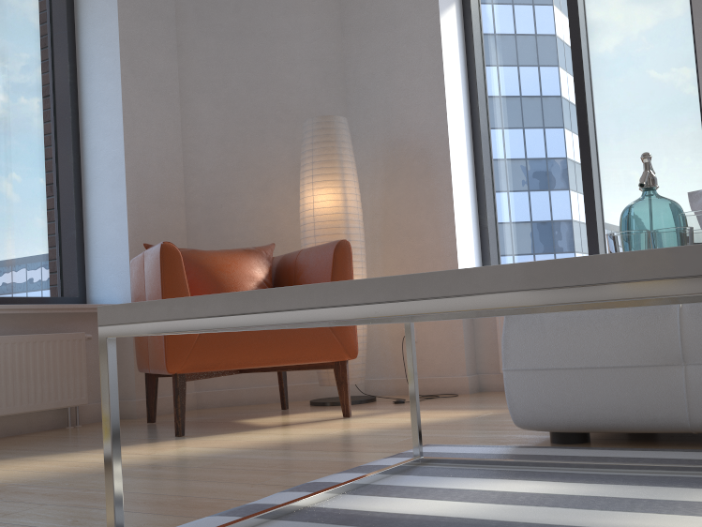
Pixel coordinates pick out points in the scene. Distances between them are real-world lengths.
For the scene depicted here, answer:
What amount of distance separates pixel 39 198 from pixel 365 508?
11.0 ft

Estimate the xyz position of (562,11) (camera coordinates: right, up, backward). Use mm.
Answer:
(1216, 1446, -4835)

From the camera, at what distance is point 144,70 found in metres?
4.57

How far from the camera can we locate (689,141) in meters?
4.46

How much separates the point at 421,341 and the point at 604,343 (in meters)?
2.38

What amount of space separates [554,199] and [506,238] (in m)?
0.36

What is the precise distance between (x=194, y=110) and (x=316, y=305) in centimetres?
390

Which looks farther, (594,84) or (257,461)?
(594,84)

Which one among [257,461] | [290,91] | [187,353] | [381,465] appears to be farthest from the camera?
[290,91]

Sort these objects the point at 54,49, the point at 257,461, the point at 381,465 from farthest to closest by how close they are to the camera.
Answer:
the point at 54,49
the point at 257,461
the point at 381,465

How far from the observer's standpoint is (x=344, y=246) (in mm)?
3708

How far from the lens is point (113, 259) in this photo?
439 cm

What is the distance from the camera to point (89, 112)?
453 centimetres

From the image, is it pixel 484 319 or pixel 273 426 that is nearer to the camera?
pixel 273 426

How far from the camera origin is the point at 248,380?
4.73 m

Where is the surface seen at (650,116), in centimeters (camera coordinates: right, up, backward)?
(162, 79, -456)

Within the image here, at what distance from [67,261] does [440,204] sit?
2077 millimetres

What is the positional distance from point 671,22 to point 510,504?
3.64 m

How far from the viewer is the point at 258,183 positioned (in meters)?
4.86

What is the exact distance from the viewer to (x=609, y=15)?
4.70 metres

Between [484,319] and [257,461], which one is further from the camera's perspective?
[484,319]

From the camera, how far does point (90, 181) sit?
178 inches

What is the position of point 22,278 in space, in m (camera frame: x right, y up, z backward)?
(-1.72, -0.08, -4.30)
